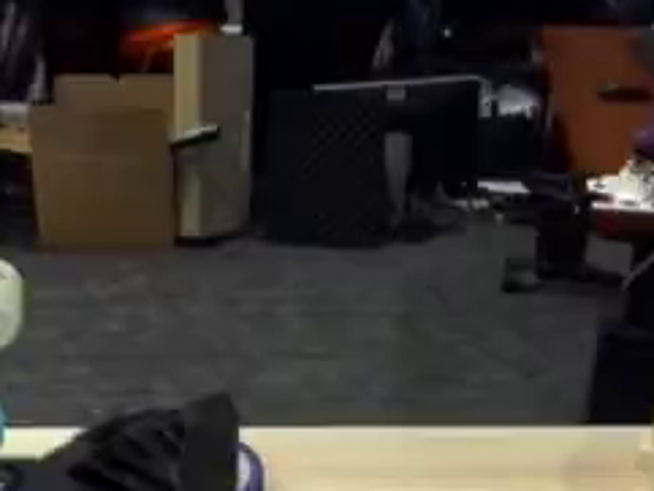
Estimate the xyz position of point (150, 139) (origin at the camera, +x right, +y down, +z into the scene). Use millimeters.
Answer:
(-572, -338, 3197)

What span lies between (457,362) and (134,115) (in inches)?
51.38

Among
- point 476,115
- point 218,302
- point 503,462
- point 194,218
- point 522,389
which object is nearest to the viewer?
point 503,462

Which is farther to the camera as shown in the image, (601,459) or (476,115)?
(476,115)

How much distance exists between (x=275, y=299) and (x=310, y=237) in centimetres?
48.9

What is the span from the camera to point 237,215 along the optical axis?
3466 millimetres

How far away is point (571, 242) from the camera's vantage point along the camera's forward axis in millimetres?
3111

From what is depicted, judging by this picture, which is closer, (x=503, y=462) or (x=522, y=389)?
(x=503, y=462)

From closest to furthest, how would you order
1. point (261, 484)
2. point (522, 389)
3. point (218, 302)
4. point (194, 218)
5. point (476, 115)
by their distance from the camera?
point (261, 484), point (522, 389), point (218, 302), point (194, 218), point (476, 115)

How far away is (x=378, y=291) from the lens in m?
3.080

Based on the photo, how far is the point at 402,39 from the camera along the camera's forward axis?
378.5cm

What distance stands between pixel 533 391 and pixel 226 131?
4.578ft

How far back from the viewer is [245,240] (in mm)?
3459

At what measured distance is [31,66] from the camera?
4063 millimetres

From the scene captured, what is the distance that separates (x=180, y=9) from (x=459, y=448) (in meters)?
3.183

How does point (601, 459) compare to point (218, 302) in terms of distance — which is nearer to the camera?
point (601, 459)

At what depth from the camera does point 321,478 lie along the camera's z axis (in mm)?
686

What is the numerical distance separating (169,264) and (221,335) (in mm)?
545

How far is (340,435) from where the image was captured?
2.426ft

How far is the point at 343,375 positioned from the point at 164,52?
1.576 m

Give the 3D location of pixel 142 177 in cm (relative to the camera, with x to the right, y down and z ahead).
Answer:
(-60.9, -22.1, 324.5)

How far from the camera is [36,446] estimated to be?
0.708 meters

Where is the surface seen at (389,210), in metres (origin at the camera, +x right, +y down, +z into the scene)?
(0.208, -0.115, 3.435)
